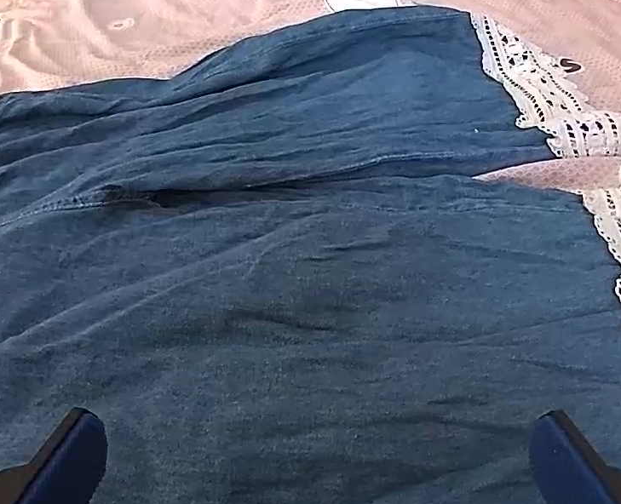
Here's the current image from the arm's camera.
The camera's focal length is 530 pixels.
From the lens, the surface at [100, 148] is about 30.1 centimeters away.
From the lens, the surface at [78, 368] is about 18.1 centimeters away.
In this image, the depth of the surface at [57, 1] is roughly 59.7 centimeters.
Relative to the surface at [257, 449], the surface at [585, 75] is further back by 21.5 centimeters.
The surface at [569, 381] has a depth from the camera of 16.7 centimeters.
From where the picture was taken, the surface at [382, 422] is about 16.3 centimeters away.
